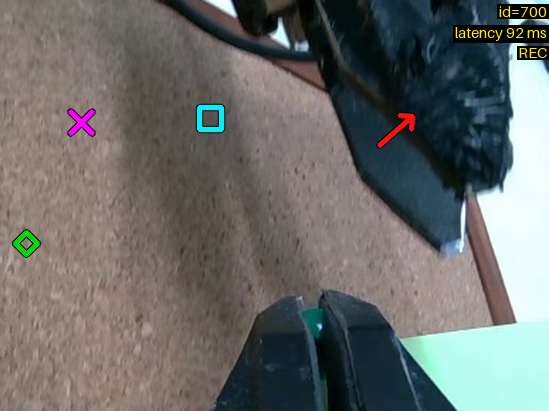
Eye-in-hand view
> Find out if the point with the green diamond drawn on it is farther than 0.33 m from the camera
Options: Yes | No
No
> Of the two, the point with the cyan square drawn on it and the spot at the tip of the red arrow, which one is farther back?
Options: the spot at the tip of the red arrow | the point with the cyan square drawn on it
the point with the cyan square drawn on it
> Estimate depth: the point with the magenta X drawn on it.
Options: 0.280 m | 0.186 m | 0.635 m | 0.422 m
0.186 m
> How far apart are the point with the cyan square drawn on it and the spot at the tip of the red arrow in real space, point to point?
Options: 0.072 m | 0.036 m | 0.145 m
0.145 m
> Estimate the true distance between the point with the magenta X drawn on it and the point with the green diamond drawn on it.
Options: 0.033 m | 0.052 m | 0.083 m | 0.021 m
0.052 m
